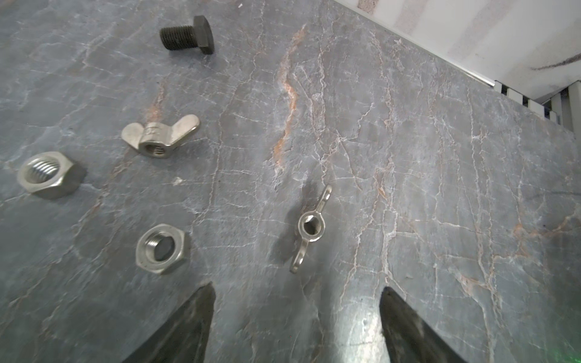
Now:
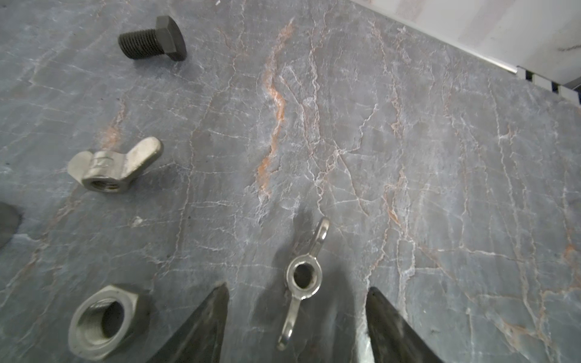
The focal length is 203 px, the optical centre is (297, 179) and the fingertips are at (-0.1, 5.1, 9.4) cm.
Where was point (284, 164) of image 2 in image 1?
[295, 145]
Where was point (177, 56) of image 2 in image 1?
[207, 50]
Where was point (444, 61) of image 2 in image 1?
[432, 71]
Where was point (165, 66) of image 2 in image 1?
[196, 57]
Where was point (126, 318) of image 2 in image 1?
[177, 246]
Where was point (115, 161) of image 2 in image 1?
[163, 131]
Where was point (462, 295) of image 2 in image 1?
[431, 254]
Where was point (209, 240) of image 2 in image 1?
[235, 199]
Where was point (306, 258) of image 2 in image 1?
[313, 213]
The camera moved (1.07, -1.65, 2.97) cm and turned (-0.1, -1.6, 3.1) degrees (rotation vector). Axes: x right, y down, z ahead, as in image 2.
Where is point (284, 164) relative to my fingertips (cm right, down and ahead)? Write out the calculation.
In image 1: (295, 145)
Lens distortion: small, but non-square pixels can throw off triangulation
Depth by eye: about 13.6 cm
Right of the camera = (x - centre x) * depth / focal length = (284 - 297) * 13.6 / 203 = -0.9 cm
Down from the camera = (y - centre y) * depth / focal length = (164 - 179) * 13.6 / 203 = -1.0 cm
Offset = (right, down, depth) - fingertips = (-0.9, -1.0, 13.6) - (-0.1, 5.1, 9.4) = (-0.8, -6.1, 4.2) cm
If I closed now, would that point be between the fingertips? no
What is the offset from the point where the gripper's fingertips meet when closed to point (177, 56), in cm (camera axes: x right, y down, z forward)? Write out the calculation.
In image 1: (207, 50)
Lens distortion: small
Corrected for the turn = (207, 50) rotated by (0.1, 1.6, -3.1) degrees = (207, 56)
Disparity in x = 207 - 177 = 30 px
Pixels from centre = 207 - 297 = -90 px
Depth = (focal length * move right - pixels from centre * move ahead) / disparity = (203 * 1.07 - (-90) * 2.97) / 30 = (217.21 - (-267.3)) / 30 = 484.51 / 30 = 16.2 cm
Right of the camera: about -9.7 cm
Down from the camera: about -9.3 cm
Offset = (right, down, depth) - fingertips = (-9.7, -9.3, 16.2) - (-0.1, 5.1, 9.4) = (-9.6, -14.4, 6.8) cm
If I closed now, would that point be between the fingertips? no
